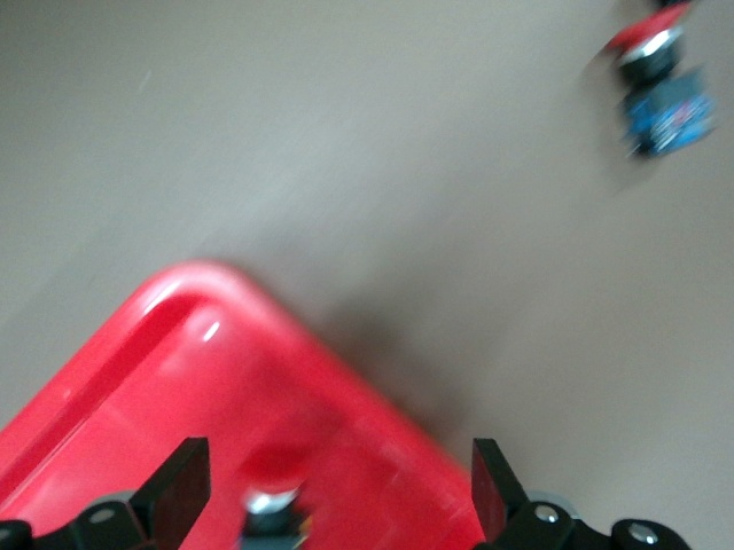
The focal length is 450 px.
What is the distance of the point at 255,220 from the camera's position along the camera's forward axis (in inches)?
10.08

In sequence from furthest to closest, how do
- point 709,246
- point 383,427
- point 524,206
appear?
point 709,246 > point 524,206 > point 383,427

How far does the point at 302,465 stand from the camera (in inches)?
10.61

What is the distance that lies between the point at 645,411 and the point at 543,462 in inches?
3.20

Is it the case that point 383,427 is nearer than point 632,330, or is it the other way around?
point 383,427

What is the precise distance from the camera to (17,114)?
23.4 cm

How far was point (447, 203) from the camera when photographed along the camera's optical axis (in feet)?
0.90

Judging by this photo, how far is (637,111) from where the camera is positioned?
0.904ft

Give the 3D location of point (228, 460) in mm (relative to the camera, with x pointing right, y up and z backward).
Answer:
(-84, -107, -263)

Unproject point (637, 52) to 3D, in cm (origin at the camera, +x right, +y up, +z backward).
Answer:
(16.0, 13.7, -26.4)

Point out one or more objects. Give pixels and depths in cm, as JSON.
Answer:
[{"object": "red-capped button", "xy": [273, 487], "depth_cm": 24.2}]

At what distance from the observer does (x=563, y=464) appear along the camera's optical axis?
29.8 cm

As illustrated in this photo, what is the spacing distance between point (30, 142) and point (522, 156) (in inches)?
11.06

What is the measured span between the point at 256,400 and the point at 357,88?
193 mm

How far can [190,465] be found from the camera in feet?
0.44

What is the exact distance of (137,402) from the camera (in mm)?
252

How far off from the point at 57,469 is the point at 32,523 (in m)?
0.03

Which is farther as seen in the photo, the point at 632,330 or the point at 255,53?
the point at 632,330
